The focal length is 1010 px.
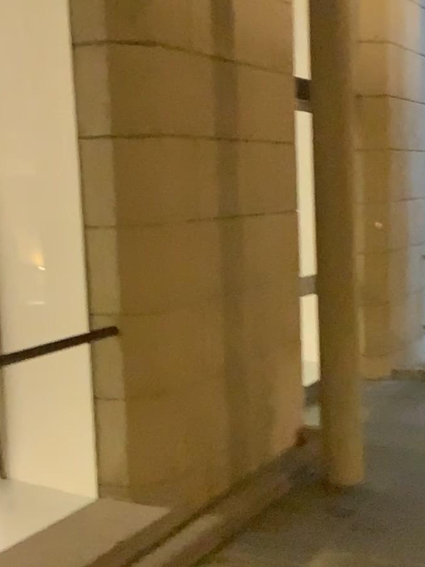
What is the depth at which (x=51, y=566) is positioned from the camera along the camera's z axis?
377cm

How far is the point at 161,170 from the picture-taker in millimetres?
4489

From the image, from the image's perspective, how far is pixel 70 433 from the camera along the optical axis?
4.64 metres

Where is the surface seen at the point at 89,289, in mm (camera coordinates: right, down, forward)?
(-542, 28, 4476)

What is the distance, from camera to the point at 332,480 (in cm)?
479

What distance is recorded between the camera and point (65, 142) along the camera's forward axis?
445 centimetres

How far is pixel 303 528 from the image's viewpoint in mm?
4331

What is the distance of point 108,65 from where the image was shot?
4.35 meters

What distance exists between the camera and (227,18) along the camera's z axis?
5.02 metres

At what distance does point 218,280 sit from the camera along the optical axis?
4952 mm
